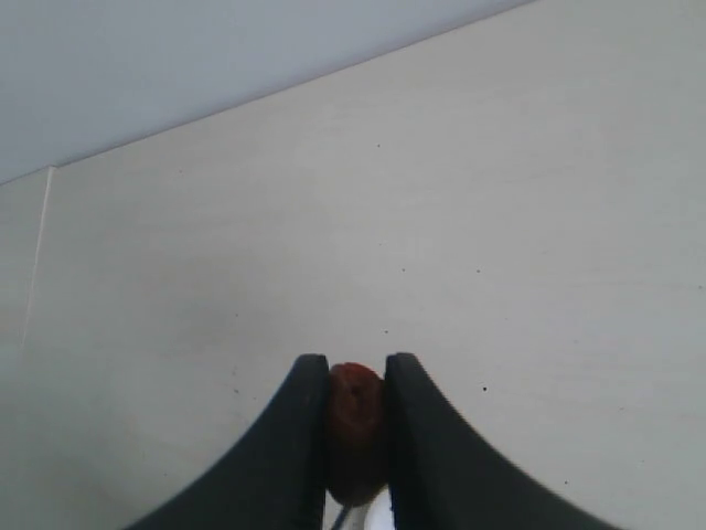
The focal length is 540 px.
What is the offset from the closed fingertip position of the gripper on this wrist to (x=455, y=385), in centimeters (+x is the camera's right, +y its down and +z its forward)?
(5.3, 4.2, 16.8)

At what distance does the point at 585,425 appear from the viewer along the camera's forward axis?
0.242 meters

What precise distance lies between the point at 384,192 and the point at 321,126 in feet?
0.283

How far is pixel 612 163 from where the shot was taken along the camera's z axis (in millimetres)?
255

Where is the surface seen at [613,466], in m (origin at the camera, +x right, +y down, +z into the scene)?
(0.111, 0.094, 0.232)

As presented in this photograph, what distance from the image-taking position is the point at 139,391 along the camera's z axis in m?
0.504

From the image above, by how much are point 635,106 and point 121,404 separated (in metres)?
0.490

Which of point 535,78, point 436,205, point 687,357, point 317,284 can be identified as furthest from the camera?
point 317,284

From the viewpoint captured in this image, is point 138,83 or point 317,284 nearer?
point 317,284

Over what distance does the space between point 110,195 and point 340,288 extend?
1.245 feet

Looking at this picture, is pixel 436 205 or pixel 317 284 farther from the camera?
pixel 317 284

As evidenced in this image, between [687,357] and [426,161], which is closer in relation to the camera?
[687,357]

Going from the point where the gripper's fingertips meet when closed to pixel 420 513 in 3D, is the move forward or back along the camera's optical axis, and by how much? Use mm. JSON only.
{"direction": "back", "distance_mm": 47}

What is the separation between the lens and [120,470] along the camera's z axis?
502 mm

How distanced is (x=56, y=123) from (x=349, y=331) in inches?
16.75

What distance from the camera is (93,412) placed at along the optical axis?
55.7cm

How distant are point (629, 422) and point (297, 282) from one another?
0.225 metres

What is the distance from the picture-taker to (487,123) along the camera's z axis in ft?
0.996

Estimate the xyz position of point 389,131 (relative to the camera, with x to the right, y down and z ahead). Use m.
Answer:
(0.025, -0.072, 0.352)

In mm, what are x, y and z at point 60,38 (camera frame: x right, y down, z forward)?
(-210, -148, 397)

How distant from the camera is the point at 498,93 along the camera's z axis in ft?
0.994

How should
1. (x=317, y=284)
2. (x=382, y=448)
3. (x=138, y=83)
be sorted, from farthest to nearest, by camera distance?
(x=138, y=83)
(x=317, y=284)
(x=382, y=448)

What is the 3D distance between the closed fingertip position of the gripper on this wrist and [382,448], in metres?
0.018

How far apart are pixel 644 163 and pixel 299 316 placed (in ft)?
0.757

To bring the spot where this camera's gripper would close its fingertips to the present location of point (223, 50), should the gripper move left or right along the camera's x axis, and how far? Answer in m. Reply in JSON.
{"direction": "left", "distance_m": 0.093}

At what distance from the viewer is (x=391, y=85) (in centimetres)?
35.9

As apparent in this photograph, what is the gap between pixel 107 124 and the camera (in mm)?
565
